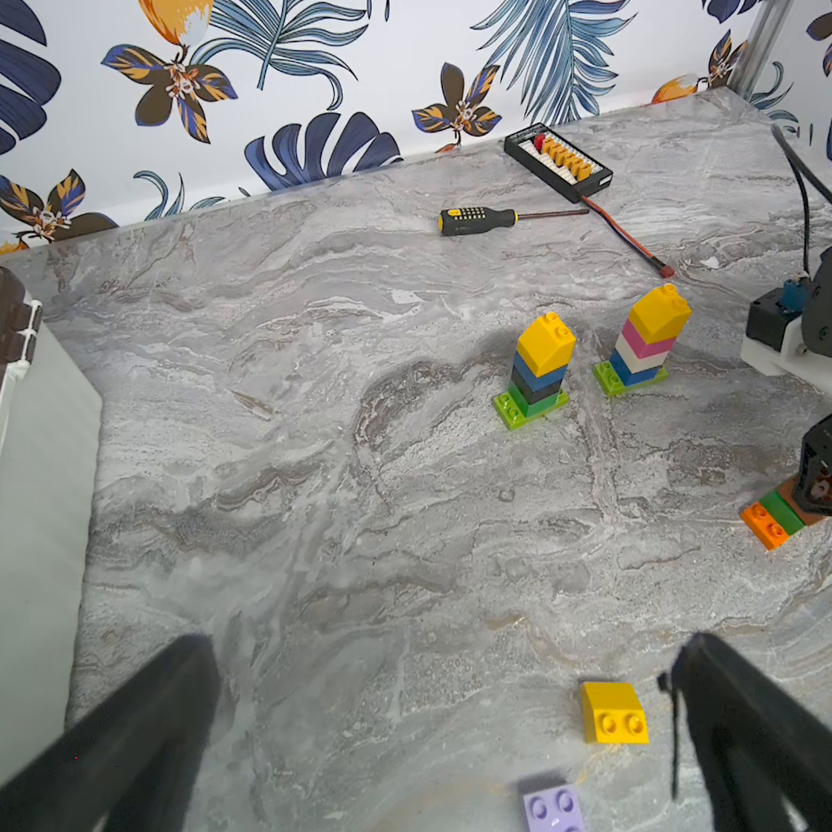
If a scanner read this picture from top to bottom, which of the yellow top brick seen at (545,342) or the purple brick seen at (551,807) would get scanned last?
The purple brick
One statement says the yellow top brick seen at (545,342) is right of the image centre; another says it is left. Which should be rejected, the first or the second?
The second
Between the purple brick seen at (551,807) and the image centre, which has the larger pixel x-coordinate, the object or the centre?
The object
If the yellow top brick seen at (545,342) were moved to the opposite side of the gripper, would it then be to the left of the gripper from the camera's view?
Yes
